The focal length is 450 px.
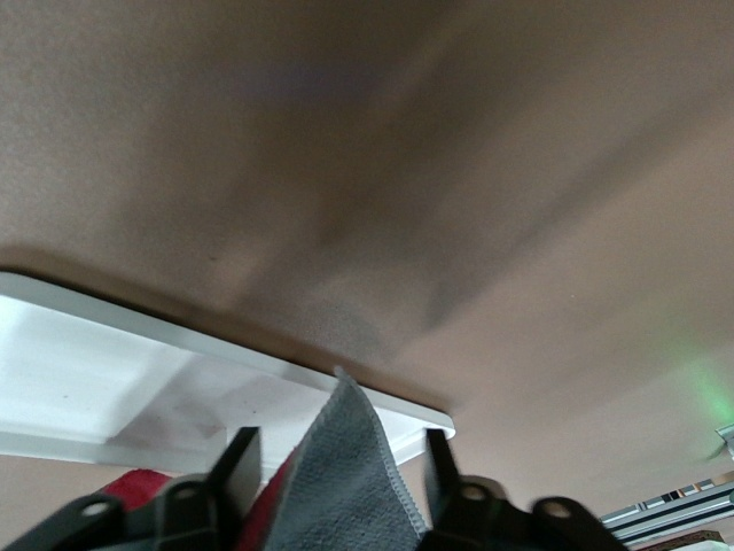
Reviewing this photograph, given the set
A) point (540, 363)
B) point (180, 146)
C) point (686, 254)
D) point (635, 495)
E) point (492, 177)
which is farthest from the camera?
point (635, 495)

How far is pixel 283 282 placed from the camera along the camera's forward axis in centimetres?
15.8

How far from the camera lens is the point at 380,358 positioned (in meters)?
0.208

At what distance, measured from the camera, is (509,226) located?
6.22 inches

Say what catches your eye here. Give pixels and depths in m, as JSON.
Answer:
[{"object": "dark grey cloth", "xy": [343, 481], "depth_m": 0.160}, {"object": "white tray", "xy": [92, 378], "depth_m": 0.174}]

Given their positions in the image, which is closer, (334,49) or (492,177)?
(334,49)

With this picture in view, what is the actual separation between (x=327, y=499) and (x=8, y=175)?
13.5 cm

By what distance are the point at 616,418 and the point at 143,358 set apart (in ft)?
1.085

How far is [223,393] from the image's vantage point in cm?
20.0

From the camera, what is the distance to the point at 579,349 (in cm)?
24.0

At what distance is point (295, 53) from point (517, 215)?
91 millimetres

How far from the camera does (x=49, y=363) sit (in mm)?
163

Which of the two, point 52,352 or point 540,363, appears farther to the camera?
point 540,363

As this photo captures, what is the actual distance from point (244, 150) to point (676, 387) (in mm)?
333

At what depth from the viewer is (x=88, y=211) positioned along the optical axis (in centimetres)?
12.3

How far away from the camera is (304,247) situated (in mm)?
147

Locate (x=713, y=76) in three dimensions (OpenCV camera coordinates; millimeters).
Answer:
(99, -59, 127)

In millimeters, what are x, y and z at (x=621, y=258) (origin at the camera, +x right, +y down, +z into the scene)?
(105, -9, 185)
